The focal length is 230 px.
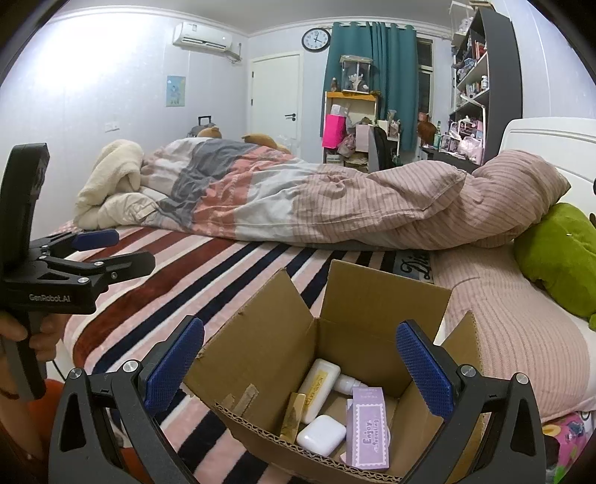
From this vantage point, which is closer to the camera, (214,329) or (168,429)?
(168,429)

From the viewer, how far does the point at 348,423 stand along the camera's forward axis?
197mm

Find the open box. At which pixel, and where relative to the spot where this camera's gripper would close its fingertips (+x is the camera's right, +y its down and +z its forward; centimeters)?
(261, 354), offset (-3.2, 4.9, 5.2)

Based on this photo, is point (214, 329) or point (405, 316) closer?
point (405, 316)

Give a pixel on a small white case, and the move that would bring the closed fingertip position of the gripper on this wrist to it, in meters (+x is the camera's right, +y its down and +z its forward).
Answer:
[321, 435], offset (0.025, 0.155, 0.057)

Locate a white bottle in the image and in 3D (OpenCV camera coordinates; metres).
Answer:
(348, 384), at (0.065, 0.163, 0.250)

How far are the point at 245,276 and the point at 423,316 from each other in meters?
0.367

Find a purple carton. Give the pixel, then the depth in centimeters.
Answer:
(367, 428), 17.4 centimeters

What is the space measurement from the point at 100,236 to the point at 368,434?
342mm

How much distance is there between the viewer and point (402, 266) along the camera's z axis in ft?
1.722

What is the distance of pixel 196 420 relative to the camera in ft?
0.686

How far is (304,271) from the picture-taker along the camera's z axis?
50.6 cm

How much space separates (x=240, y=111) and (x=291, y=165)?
2.953m

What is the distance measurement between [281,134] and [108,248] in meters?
3.008

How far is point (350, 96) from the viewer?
214.1 cm

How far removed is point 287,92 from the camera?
8.637ft

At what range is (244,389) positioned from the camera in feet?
0.522

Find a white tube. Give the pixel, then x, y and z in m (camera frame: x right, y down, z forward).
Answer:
(320, 391), at (0.027, 0.160, 0.231)

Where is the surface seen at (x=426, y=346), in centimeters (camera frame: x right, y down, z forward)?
(5.2, 3.7, 7.6)

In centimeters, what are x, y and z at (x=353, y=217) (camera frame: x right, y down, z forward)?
(12.3, -7.8, 48.6)

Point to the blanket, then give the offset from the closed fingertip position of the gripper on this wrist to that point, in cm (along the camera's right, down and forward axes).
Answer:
[186, 283], offset (-23.2, 2.6, 30.9)

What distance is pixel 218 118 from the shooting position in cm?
257.6

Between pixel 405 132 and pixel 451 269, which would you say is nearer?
pixel 451 269
